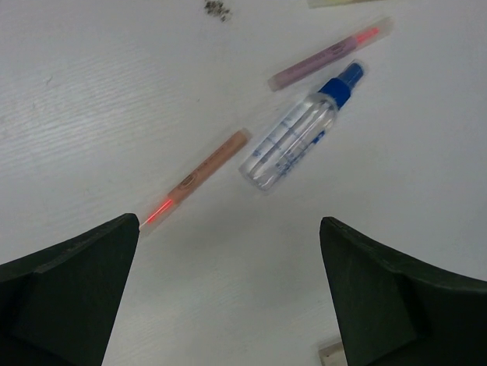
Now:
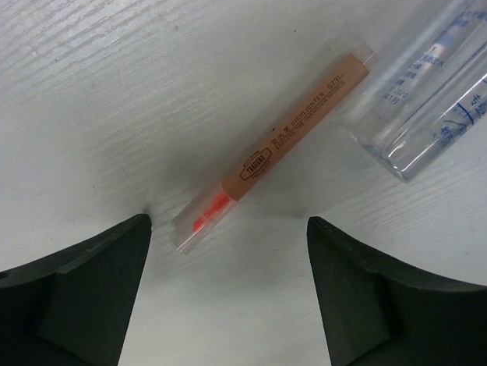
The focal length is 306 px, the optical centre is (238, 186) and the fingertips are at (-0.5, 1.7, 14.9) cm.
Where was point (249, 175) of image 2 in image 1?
[184, 187]
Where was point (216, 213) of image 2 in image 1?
[163, 213]
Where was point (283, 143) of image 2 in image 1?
[203, 171]
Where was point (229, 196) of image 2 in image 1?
[172, 200]
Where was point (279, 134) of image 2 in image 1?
[201, 166]
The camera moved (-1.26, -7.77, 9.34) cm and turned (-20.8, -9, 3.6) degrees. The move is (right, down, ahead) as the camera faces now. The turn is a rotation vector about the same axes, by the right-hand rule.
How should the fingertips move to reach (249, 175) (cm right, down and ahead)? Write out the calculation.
Same point in image 1: (184, 187)
Lens distortion: small
Corrected for the turn = (184, 187) rotated by (20.8, 9, -3.6) degrees = (228, 74)
Parallax in y = 74 - 175 = -101 px
Pixels from centre = 74 - 186 = -112 px
Depth = (focal length * move down - pixels from centre * move ahead) / parallax = (306 * (-7.77) - (-112) * 9.34) / (-101) = (-2377.62 - (-1046.08)) / (-101) = -1331.54 / (-101) = 13.2 cm
Right of the camera = (x - centre x) * depth / focal length = (249 - 238) * 13.2 / 306 = 0.5 cm
Down from the camera = (y - centre y) * depth / focal length = (175 - 186) * 13.2 / 306 = -0.5 cm
Offset = (right, down, depth) - fingertips = (0.5, -0.5, 13.2) - (-0.5, 1.7, 14.9) = (1.0, -2.2, -1.7) cm
Between the fingers? no
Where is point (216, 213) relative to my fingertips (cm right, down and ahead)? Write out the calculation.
Same point in image 1: (163, 213)
Lens distortion: small
Corrected for the turn = (163, 213) rotated by (20.8, 9, -3.6) degrees = (210, 104)
Parallax in y = 104 - 213 = -109 px
Pixels from centre = 104 - 186 = -82 px
Depth = (focal length * move down - pixels from centre * move ahead) / parallax = (306 * (-7.77) - (-82) * 9.34) / (-109) = (-2377.62 - (-765.88)) / (-109) = -1611.74 / (-109) = 14.8 cm
Right of the camera = (x - centre x) * depth / focal length = (216 - 238) * 14.8 / 306 = -1.1 cm
Down from the camera = (y - centre y) * depth / focal length = (213 - 186) * 14.8 / 306 = 1.3 cm
Offset = (right, down, depth) - fingertips = (-1.1, 1.3, 14.8) - (-0.5, 1.7, 14.9) = (-0.6, -0.4, -0.1) cm
Between the fingers? yes
